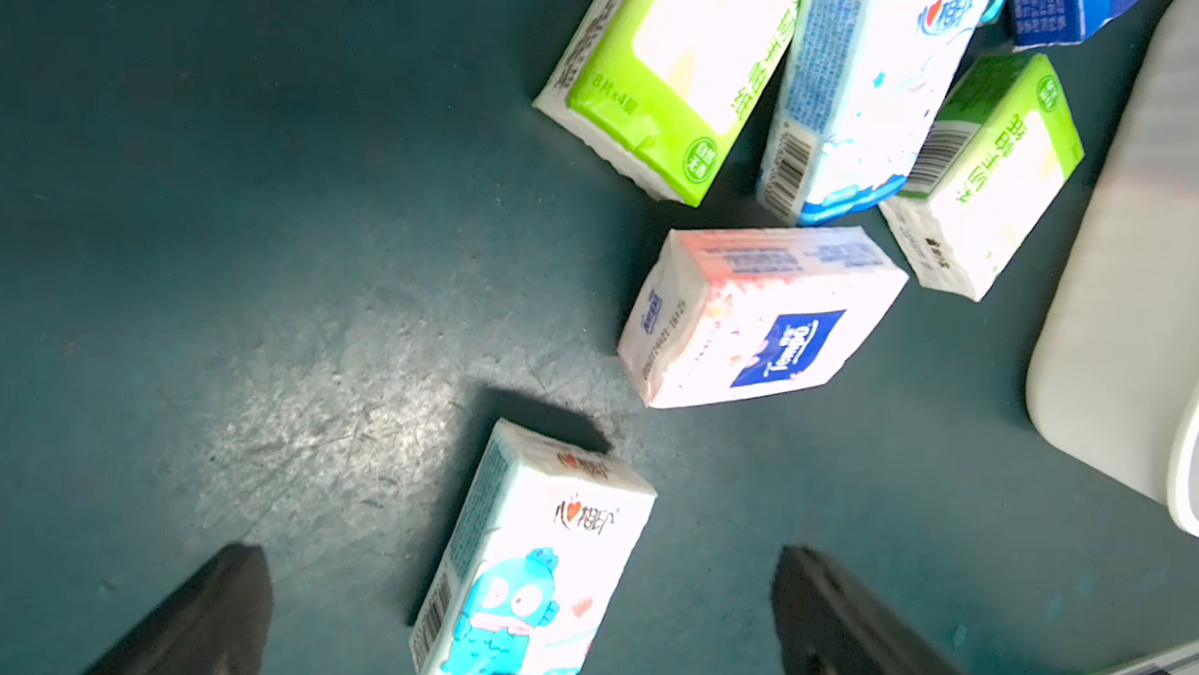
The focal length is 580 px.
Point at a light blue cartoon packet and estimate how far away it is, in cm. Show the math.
Position in the image: (552, 520)
Edge pixels: (448, 546), (605, 609)
Span in the image = √((605 − 448)² + (609 − 546)²) = 169 px
Actual span ≈ 5.3 cm
Depth = focal length × actual span / span in the image = 580 × 5.3 / 169 = 18.2 cm
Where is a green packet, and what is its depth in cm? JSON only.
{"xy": [685, 33], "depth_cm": 15.1}
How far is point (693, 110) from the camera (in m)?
0.16
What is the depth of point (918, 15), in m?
0.16
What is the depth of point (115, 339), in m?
0.14
